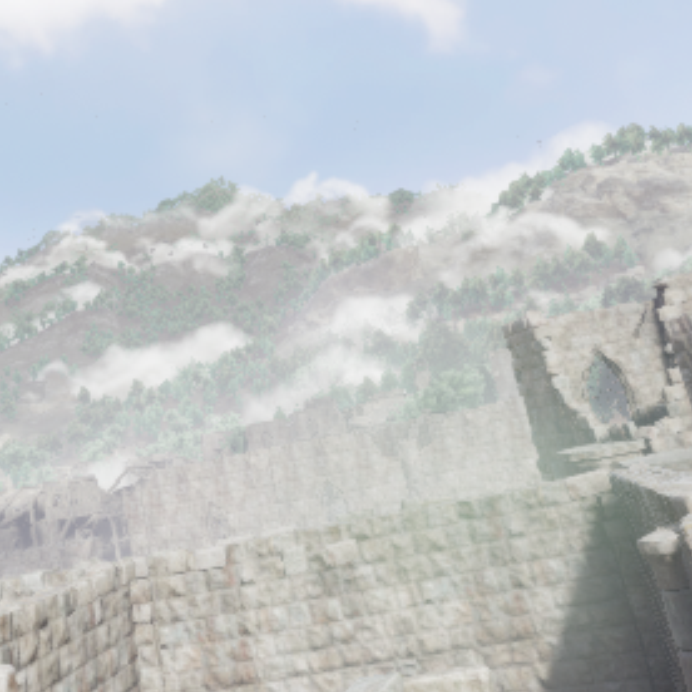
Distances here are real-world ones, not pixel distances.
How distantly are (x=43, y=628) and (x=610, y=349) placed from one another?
21.7 meters

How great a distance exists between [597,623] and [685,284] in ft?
38.8

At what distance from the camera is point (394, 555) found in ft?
50.5

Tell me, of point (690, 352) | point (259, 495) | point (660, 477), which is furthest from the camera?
point (259, 495)

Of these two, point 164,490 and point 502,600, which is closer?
point 502,600

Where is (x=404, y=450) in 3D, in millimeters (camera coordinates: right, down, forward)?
(3478, 6281, 53574)

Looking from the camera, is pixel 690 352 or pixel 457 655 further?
pixel 690 352

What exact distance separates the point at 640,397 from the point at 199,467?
35.2 metres

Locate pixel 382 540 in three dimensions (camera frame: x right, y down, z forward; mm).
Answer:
(568, 3416, 15463)

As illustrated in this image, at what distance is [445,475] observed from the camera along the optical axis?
53249 millimetres

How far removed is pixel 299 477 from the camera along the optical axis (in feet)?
181

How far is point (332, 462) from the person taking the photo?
180ft

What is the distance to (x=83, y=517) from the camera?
74.8 meters

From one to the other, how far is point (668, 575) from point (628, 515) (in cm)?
410

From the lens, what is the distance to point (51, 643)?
1236 centimetres

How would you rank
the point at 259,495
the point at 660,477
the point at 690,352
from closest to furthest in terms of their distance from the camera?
the point at 660,477, the point at 690,352, the point at 259,495

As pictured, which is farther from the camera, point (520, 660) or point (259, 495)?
point (259, 495)

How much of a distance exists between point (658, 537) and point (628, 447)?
40.6 feet

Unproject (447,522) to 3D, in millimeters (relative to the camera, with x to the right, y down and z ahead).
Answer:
(1737, 3059, 15345)

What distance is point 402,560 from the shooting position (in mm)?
15368

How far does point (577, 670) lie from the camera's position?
1498cm

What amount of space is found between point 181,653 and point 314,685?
2512mm

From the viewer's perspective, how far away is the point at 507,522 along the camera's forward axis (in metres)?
15.2
